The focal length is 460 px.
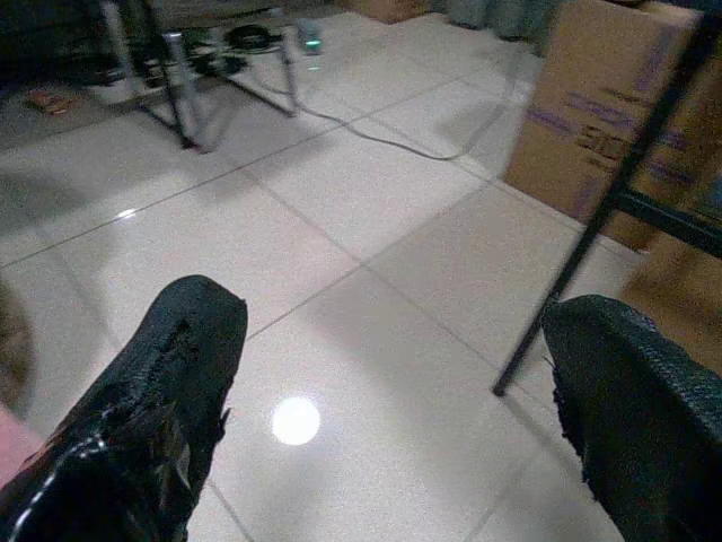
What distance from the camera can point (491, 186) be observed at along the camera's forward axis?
1.33 m

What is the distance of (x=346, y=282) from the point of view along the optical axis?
3.518 ft

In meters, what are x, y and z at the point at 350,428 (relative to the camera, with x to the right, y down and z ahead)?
(-0.018, 0.295, 0.840)

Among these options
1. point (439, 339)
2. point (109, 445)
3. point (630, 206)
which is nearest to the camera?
point (109, 445)

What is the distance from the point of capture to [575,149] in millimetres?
1154

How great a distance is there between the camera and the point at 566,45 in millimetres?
1041

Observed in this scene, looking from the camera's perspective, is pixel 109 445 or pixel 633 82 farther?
pixel 633 82

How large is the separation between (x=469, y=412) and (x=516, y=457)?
110mm

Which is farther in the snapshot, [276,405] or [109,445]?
[276,405]

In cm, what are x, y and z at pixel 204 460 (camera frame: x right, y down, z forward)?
(-2.6, 3.2, 7.5)

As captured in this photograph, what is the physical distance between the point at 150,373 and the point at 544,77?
4.113 ft

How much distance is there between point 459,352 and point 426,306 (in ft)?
0.43

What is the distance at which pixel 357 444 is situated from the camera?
82.1 centimetres

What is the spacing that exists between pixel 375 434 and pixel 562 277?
1.403 ft

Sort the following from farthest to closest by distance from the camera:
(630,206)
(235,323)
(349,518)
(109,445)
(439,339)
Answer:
(439,339), (349,518), (630,206), (235,323), (109,445)

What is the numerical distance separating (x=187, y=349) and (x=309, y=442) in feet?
2.65

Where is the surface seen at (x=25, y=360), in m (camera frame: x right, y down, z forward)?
(-0.633, 0.175, 0.863)

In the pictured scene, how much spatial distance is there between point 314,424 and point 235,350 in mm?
798

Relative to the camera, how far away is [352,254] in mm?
1134

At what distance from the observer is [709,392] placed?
62 millimetres

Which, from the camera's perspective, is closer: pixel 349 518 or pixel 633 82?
pixel 349 518

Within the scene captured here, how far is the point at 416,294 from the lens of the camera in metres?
1.06

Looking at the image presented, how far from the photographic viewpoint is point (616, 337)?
7.8cm
